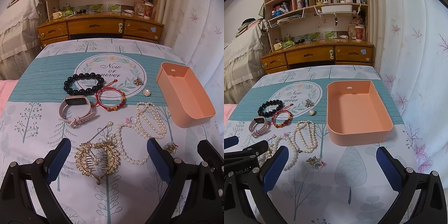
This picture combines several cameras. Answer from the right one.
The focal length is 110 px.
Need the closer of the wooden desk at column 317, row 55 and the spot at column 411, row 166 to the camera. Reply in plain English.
Of the wooden desk at column 317, row 55 and the spot at column 411, row 166, nearest the camera position is the spot at column 411, row 166.

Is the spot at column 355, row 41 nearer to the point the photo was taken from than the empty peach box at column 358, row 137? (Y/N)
N

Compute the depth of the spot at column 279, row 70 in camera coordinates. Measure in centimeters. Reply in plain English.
The estimated depth of the spot at column 279, row 70 from the camera is 99.5 cm.

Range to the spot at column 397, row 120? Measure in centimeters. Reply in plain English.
The estimated depth of the spot at column 397, row 120 from the camera is 24.9 cm.

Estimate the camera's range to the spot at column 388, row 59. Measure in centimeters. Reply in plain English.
Measured from the camera, the spot at column 388, row 59 is 54.6 cm away.

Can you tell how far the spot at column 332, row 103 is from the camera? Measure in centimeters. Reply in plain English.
The estimated depth of the spot at column 332, row 103 from the camera is 29.4 cm.

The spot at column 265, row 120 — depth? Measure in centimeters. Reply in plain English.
The photo places the spot at column 265, row 120 at a depth of 24.7 cm.

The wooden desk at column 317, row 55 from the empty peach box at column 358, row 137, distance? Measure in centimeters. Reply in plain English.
The real-world distance between the wooden desk at column 317, row 55 and the empty peach box at column 358, row 137 is approximately 93.3 cm.

